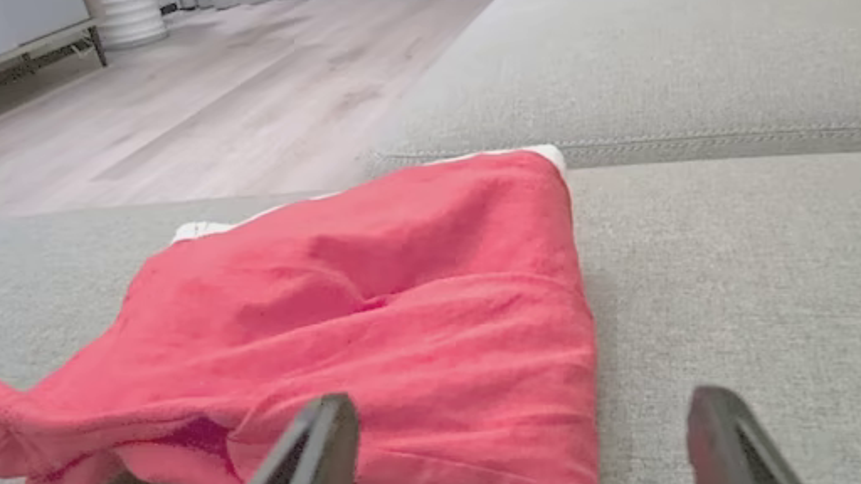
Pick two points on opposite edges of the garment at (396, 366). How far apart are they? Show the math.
Real size ≈ 15.2 cm
Opposite edges: (48, 376), (594, 361)
Size in pixels = √((594 - 48)² + (376 - 361)²) = 546 px
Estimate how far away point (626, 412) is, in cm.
25.3
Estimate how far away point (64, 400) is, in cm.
21.5
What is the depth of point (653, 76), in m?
0.66
